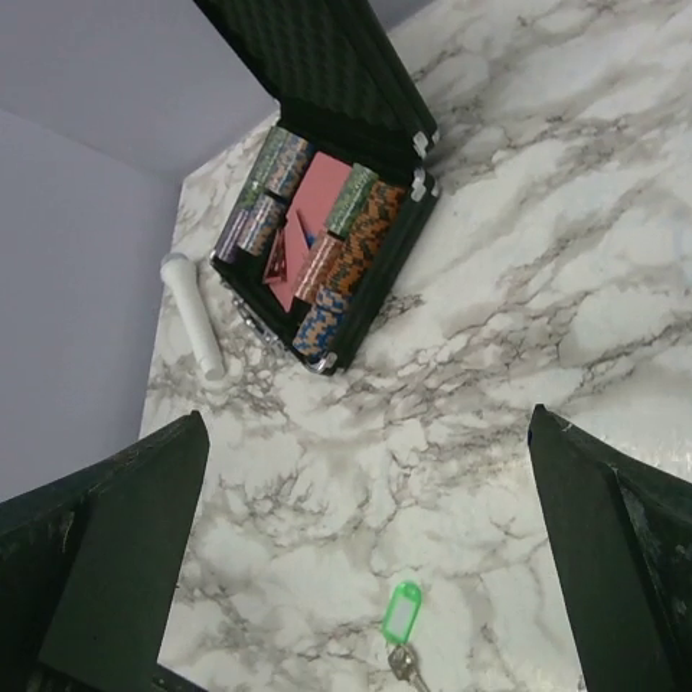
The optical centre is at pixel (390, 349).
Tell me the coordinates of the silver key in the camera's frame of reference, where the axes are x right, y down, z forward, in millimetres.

(11, 236, 423)

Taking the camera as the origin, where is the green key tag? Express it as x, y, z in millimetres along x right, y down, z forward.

(11, 198, 435)

